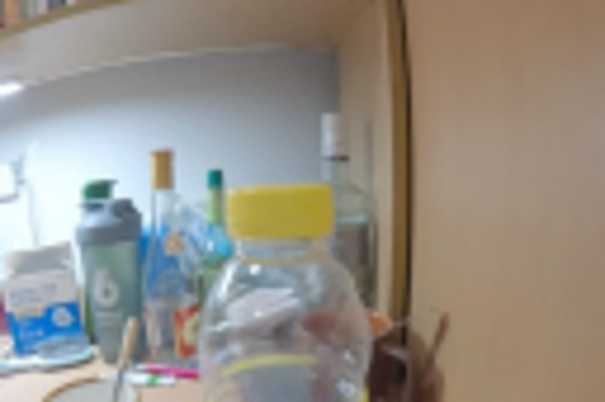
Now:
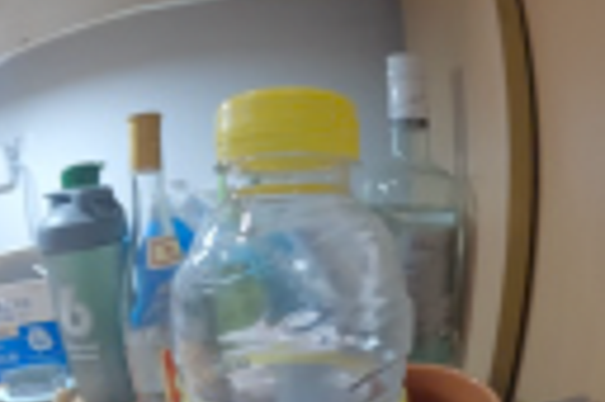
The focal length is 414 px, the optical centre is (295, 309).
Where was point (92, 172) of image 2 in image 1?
[106, 187]
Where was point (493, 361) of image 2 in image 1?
[391, 302]
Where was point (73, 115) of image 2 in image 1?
[74, 139]
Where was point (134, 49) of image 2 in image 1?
[127, 86]
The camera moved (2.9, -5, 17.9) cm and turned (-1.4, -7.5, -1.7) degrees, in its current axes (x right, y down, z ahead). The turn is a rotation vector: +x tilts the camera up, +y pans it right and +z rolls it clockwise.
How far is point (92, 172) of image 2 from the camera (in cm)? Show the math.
In image 1: (106, 187)
Lens distortion: too large to triangulate
Estimated depth ≈ 42.3 cm
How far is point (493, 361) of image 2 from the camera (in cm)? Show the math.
In image 1: (391, 302)
Lens distortion: too large to triangulate
Estimated depth ≈ 26.9 cm
